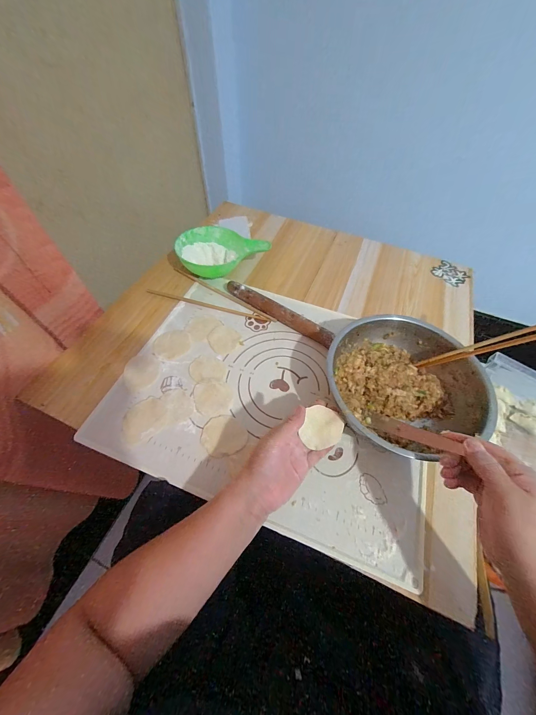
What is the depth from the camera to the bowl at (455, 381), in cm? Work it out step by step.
Edges: (328, 387), (494, 387)
True size across the line of sight ≈ 25.9 cm
Apparent size = 494 - 328 = 166 px
Focal length ≈ 260 px
Depth = focal length · true size / apparent size = 260 · 25.9 / 166 = 40.6 cm
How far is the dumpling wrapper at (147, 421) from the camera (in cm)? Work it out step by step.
Edges: (122, 431), (167, 409)
True size across the line of sight ≈ 7.6 cm
Apparent size = √((167 - 122)² + (431 - 409)²) = 50 px
Depth = focal length · true size / apparent size = 260 · 7.6 / 50 = 39.5 cm
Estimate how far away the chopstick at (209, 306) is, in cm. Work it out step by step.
Edges: (150, 290), (270, 320)
True size across the line of sight ≈ 25.1 cm
Apparent size = √((270 - 150)² + (320 - 290)²) = 124 px
Depth = focal length · true size / apparent size = 260 · 25.1 / 124 = 52.6 cm
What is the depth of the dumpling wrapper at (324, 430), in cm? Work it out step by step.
Edges: (320, 405), (320, 451)
True size across the line of sight ≈ 6.2 cm
Apparent size = 451 - 405 = 46 px
Depth = focal length · true size / apparent size = 260 · 6.2 / 46 = 35.0 cm
